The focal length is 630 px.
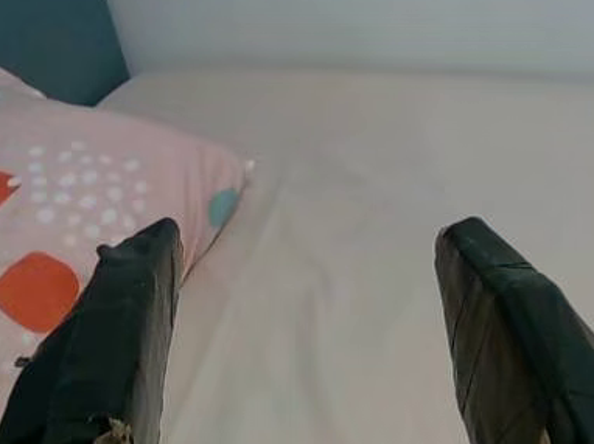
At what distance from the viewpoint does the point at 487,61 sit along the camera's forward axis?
802 millimetres

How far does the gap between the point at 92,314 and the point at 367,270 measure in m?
0.506

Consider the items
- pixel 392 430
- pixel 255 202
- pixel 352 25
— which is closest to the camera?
pixel 392 430

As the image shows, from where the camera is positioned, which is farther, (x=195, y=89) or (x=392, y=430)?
(x=195, y=89)

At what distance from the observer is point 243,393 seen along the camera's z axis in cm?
49.3

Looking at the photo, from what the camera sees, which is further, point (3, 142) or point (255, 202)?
point (255, 202)

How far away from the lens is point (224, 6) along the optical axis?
85.7 centimetres

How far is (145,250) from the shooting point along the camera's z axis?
0.090 m

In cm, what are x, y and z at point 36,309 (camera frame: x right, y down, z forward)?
(-19.1, 6.4, 45.6)

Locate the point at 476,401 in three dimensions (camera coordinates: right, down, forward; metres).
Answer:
(0.024, 0.024, 0.089)

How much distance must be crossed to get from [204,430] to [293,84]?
50.3 cm

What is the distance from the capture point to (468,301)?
9.0 cm

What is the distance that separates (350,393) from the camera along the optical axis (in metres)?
0.480

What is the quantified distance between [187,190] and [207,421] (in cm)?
21.2

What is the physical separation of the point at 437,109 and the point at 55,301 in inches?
19.85

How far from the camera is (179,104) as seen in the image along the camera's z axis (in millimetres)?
843

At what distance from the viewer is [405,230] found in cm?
60.4

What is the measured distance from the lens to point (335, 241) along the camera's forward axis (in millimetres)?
607

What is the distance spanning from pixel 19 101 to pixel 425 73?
502 millimetres

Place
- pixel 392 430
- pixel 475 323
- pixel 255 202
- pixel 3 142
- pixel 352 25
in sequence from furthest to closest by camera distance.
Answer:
pixel 352 25 → pixel 255 202 → pixel 3 142 → pixel 392 430 → pixel 475 323

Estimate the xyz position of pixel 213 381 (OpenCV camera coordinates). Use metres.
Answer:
(-0.066, 0.125, 0.506)

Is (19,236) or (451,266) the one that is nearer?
(451,266)

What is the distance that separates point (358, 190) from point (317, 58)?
0.278m
